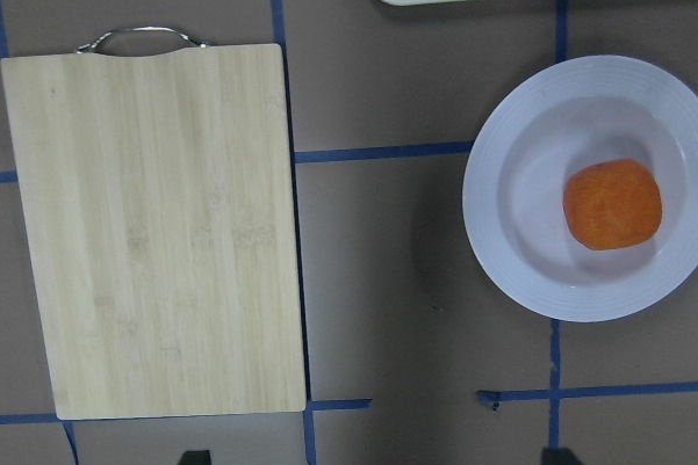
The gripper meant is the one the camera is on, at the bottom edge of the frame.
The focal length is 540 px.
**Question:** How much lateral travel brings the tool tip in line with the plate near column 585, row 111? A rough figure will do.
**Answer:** 20 centimetres to the right to line up with the plate near column 585, row 111.

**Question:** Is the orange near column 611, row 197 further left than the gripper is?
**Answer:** No

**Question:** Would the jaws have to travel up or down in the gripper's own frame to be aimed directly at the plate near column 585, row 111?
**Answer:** To aim directly at the plate near column 585, row 111, the end effector must shift, in its own frame, up.

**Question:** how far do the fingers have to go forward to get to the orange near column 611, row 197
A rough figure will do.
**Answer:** 29 centimetres from the fingertips.

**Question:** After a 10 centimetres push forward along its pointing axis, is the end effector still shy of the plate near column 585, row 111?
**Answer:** Yes

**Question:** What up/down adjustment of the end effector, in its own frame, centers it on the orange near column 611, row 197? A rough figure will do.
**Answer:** For the arm to point straight at the orange near column 611, row 197, its up/down shift in the gripper frame is 8 centimetres up.

